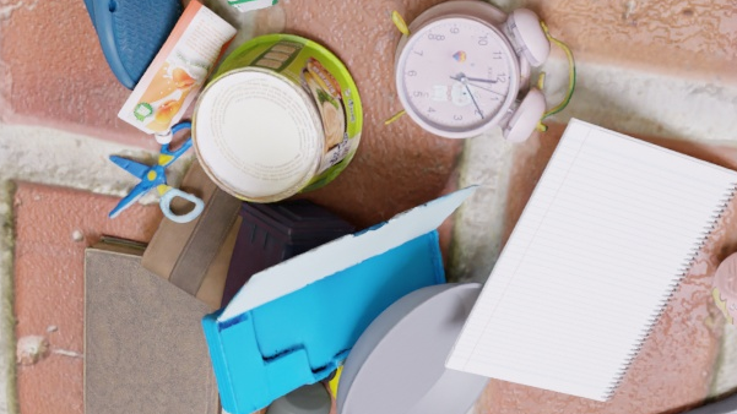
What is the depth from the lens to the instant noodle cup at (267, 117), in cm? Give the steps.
Opposite edges: (277, 33), (277, 202)
Physical size parallel to the image plane ≈ 14.8 cm
Apparent size = 202 - 33 = 169 px
Focal length ≈ 1130 px
Depth = focal length · physical size / apparent size = 1130 · 14.8 / 169 = 99.0 cm
